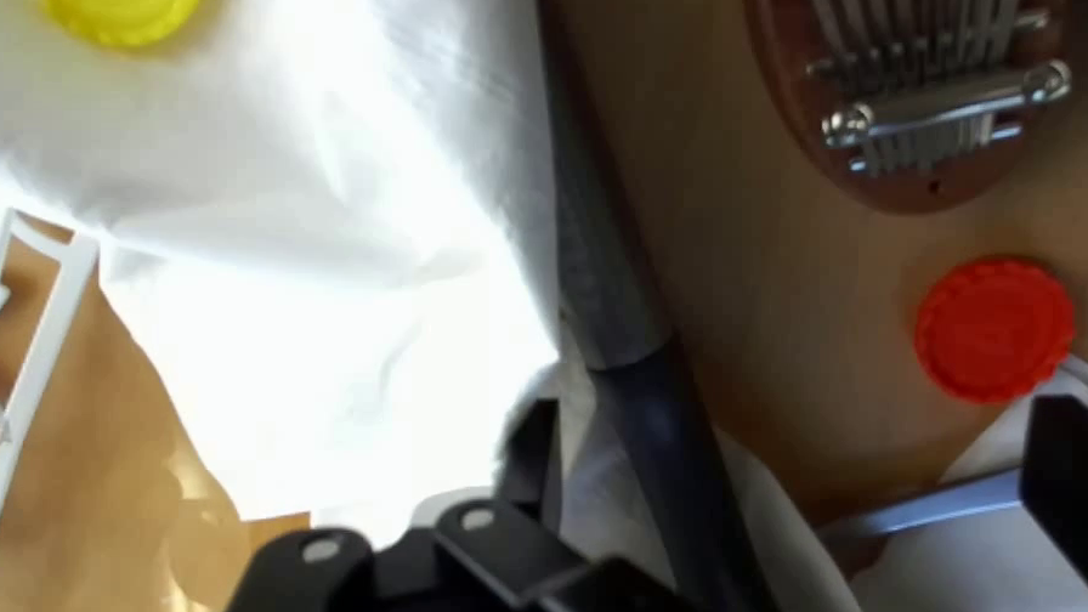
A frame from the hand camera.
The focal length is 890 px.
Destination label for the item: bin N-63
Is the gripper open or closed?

Open

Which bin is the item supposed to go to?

The item should go to bin N-63.

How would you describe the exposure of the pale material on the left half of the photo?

Overexposed, with blown-out white areas

Looking at the red token near (992, 330), how wide is it?

1.3 inches

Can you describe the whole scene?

A close, slightly blurry view shows black gripper parts along the bottom over a brownish surface. A bright white sheet-like material fills much of the left, next to a long dark tube-like object running down the middle. A thumb piano with metal tines and a round red disc are on the right, with part of a yellow disc at the top left and a white plastic frame-like piece at the left edge.

dist the red token near (992, 330) to the thumb piano near (917, 60)?

2.5 inches

